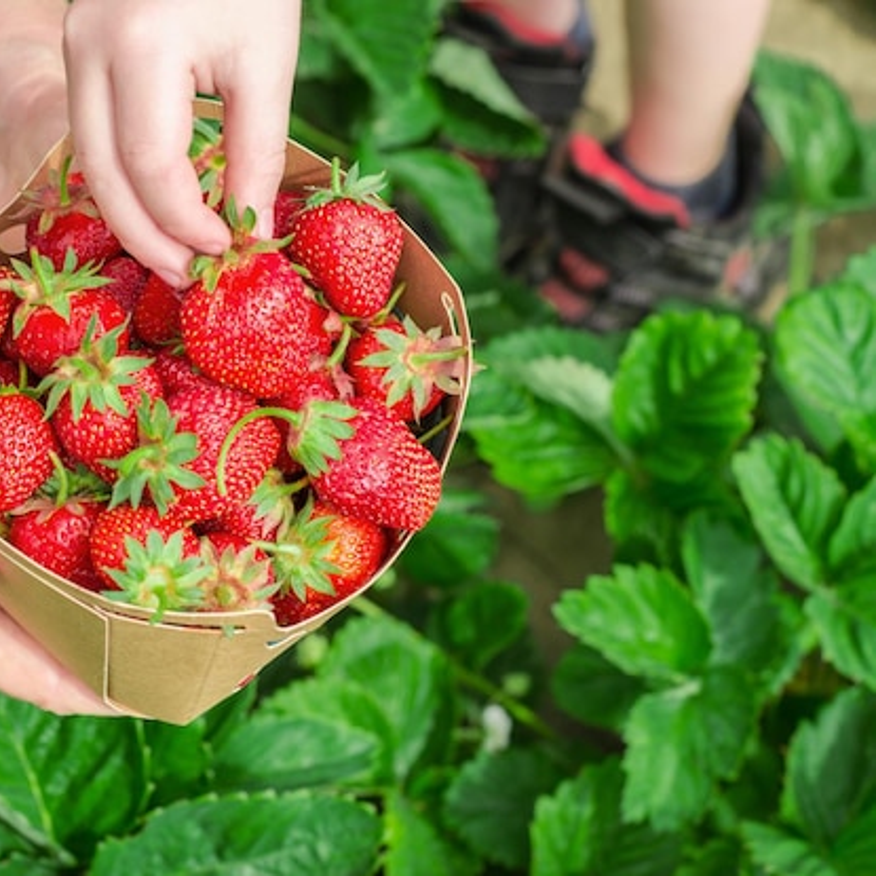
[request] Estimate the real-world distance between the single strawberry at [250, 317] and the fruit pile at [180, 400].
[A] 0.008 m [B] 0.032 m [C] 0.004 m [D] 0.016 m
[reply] B
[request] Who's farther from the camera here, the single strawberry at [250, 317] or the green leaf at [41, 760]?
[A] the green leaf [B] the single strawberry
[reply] A
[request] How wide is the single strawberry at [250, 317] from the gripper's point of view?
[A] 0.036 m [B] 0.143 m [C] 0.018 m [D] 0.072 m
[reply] A
